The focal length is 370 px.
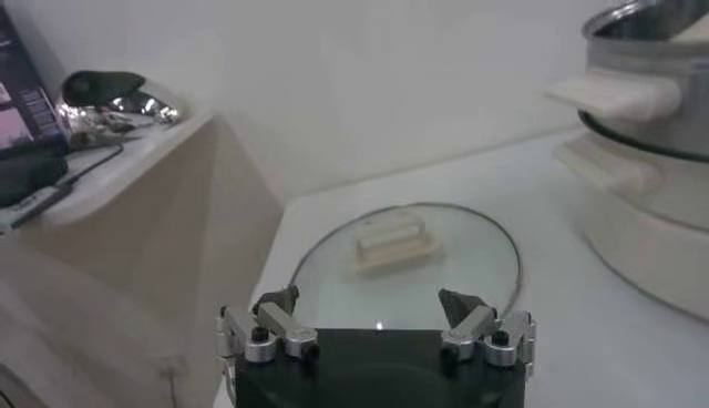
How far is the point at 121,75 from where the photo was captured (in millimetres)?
570

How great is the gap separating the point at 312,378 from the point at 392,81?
0.54 metres

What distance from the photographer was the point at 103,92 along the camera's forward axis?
55.9 centimetres

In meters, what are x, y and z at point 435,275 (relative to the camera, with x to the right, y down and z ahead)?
(0.094, 0.082, 0.428)

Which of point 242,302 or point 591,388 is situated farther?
point 242,302

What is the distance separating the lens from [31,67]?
0.59m

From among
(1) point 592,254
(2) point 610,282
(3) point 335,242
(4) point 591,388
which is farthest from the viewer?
(3) point 335,242

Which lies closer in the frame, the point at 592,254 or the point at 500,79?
the point at 592,254

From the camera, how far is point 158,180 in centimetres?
69.9

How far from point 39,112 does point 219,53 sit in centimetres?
33.3

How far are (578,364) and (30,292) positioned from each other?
110.3 centimetres

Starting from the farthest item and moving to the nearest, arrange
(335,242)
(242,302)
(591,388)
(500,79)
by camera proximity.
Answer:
(242,302)
(500,79)
(335,242)
(591,388)

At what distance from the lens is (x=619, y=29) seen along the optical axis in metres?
0.34

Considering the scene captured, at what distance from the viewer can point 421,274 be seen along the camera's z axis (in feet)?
1.43

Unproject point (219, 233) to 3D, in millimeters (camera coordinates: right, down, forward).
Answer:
(-284, 57, 758)

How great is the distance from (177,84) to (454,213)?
0.50 meters

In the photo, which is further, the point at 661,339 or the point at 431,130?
the point at 431,130

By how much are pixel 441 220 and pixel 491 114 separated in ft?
0.76

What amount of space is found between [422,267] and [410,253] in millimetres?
35

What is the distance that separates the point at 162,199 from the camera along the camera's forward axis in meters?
0.72

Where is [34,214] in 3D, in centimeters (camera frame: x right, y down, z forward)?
(-30.6, 0.8, 34.3)

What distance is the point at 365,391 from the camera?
5.02 inches

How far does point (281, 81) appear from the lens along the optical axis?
60.3 cm
